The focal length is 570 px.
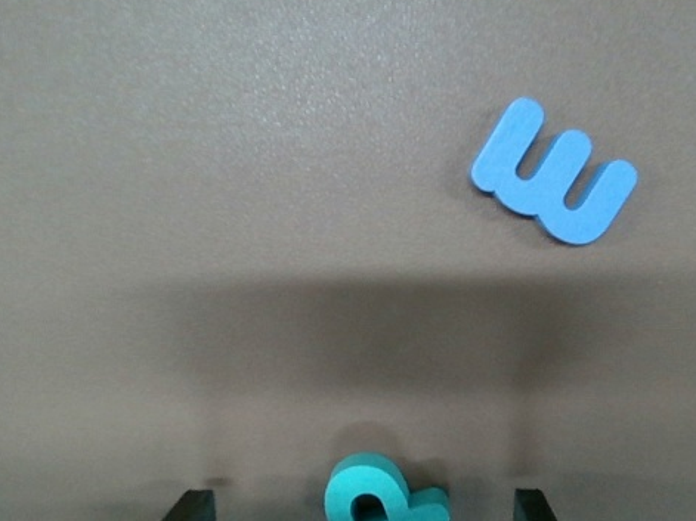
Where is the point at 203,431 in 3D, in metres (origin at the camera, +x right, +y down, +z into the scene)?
(-0.039, 0.046, 0.156)

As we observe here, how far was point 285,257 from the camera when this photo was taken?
0.489ft

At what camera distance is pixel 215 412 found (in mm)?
155

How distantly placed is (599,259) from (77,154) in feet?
0.442

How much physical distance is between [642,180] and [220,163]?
0.107 meters

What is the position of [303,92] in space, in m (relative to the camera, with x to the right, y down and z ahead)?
(-0.011, -0.041, 0.144)

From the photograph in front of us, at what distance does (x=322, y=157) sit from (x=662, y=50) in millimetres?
88

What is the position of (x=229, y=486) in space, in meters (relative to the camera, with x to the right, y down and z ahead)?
(-0.032, 0.062, 0.157)

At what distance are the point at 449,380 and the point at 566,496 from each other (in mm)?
48

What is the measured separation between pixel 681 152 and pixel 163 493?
6.49 inches

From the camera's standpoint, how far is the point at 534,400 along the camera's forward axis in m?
0.149

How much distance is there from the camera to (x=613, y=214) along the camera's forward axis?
135mm

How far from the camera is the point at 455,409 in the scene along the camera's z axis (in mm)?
151

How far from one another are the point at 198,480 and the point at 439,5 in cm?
13.9

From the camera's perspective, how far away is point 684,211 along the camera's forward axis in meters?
0.141

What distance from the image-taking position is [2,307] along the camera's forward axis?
15.5 centimetres

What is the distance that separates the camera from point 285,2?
0.142 meters

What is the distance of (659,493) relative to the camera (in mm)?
150
